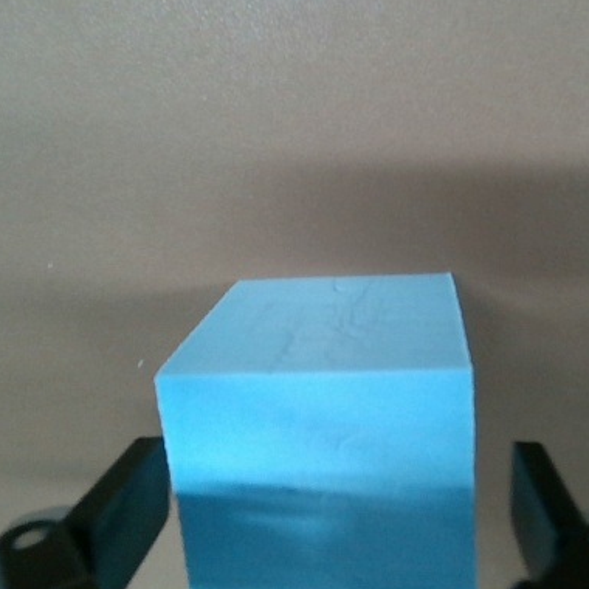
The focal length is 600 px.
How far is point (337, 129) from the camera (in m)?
0.157
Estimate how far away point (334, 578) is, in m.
0.117
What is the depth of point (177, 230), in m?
0.165
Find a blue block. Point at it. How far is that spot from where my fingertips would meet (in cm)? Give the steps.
Where the fingertips would meet: pixel (345, 454), depth ≈ 16.4 cm
Blue block: pixel (316, 397), depth ≈ 11.0 cm
Forward = object depth − fingertip depth = 11.0 − 16.4 = -5.4 cm
Right of the fingertips ≈ -0.2 cm
Down from the fingertips ≈ -3.0 cm
Straight-line distance = √(forward² + right² + down²) = √((-5.4)² + (-0.2)² + (-3.0)²) = 6.2 cm
